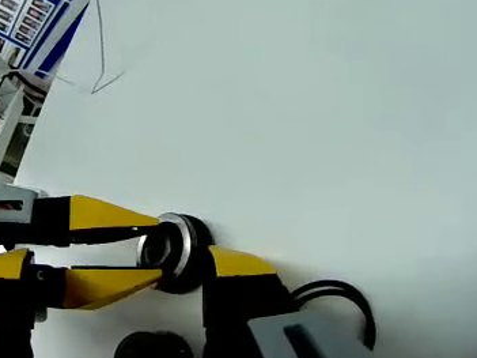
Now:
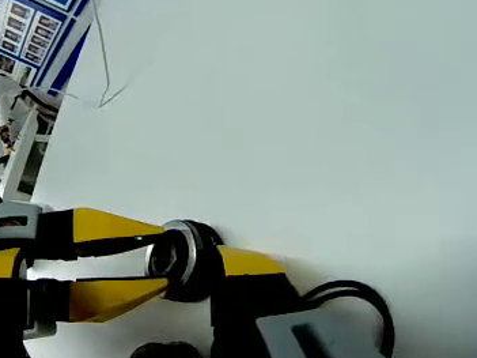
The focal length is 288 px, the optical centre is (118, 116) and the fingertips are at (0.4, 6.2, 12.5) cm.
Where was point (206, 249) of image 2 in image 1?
[199, 246]
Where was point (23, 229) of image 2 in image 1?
[18, 214]
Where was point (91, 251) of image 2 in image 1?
[85, 238]
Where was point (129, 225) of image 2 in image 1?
[126, 215]
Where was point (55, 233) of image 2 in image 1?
[50, 219]
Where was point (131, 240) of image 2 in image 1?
[127, 230]
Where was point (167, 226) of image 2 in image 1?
[162, 218]
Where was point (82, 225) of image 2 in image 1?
[79, 213]
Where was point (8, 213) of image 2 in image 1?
[2, 196]
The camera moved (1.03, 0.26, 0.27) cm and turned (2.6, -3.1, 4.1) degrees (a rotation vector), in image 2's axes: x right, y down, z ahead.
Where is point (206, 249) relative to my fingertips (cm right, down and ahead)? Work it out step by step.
Match in image 1: (199, 246)
Lens distortion: large, but it mostly cancels out here
Corrected for the turn = (199, 246) rotated by (-2.6, 3.1, -4.1) degrees = (228, 258)
Disparity in x = 228 - 206 = 22 px
Pixels from centre = 228 - 118 = 110 px
Depth = (focal length × move right - pixels from centre × move ahead) / disparity = (288 × 1.03 - 110 × 0.27) / 22 = (296.64 - 29.7) / 22 = 266.94 / 22 = 12.1 cm
Right of the camera ≈ 4.1 cm
Down from the camera ≈ 6.2 cm
Offset = (right, down, depth) - fingertips = (4.1, 6.2, 12.1) - (0.4, 6.2, 12.5) = (3.7, 0.0, -0.4) cm
Would the fingertips close on that exact spot? maybe
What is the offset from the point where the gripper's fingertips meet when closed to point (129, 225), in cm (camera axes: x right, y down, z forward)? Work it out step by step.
Match in image 1: (126, 215)
Lens distortion: small
Corrected for the turn = (126, 215) rotated by (-2.6, 3.1, -4.1) degrees = (150, 229)
Disparity in x = 150 - 129 = 21 px
Pixels from centre = 150 - 118 = 32 px
Depth = (focal length × move right - pixels from centre × move ahead) / disparity = (288 × 1.03 - 32 × 0.27) / 21 = (296.64 - 8.64) / 21 = 288 / 21 = 13.7 cm
Right of the camera ≈ 0.6 cm
Down from the camera ≈ 5.4 cm
Offset = (right, down, depth) - fingertips = (0.6, 5.4, 13.7) - (0.4, 6.2, 12.5) = (0.2, -0.8, 1.2) cm
Would the fingertips close on that exact spot? maybe
